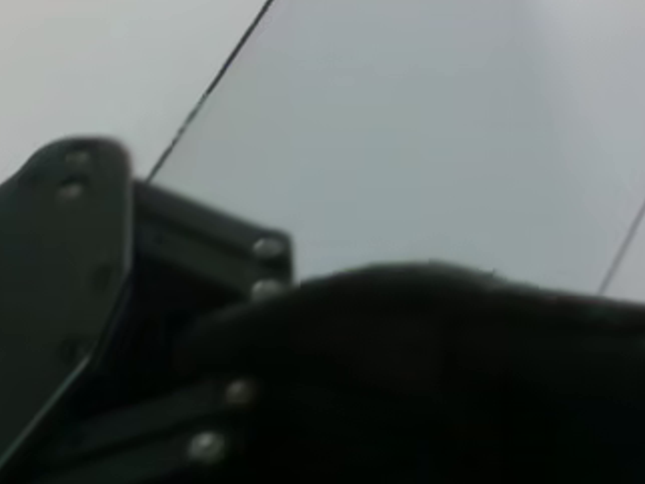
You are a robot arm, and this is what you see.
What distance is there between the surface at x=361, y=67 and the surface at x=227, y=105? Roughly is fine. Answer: roughly 4 in
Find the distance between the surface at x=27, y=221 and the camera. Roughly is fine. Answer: roughly 6 in
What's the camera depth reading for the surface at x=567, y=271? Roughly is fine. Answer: roughly 28 in
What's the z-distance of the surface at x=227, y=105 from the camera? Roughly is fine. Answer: roughly 37 in
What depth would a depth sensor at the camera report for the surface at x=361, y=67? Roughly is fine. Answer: roughly 36 in
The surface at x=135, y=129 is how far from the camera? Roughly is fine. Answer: roughly 36 in
